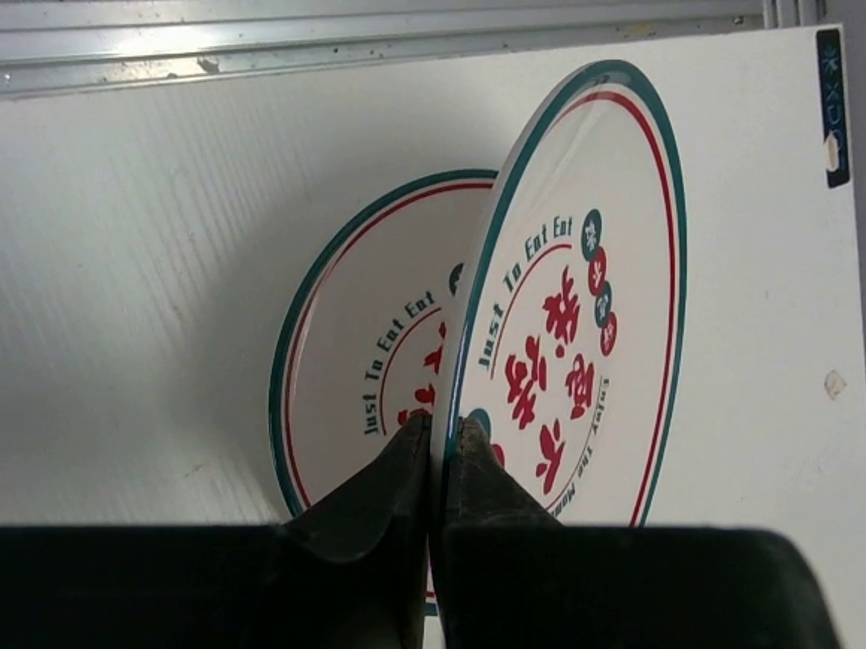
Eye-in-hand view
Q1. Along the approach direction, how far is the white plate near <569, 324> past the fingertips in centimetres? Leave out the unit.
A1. 5

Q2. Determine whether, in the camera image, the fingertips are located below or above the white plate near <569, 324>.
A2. below

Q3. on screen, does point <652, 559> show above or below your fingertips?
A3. below

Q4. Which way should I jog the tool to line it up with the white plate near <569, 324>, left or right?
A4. right

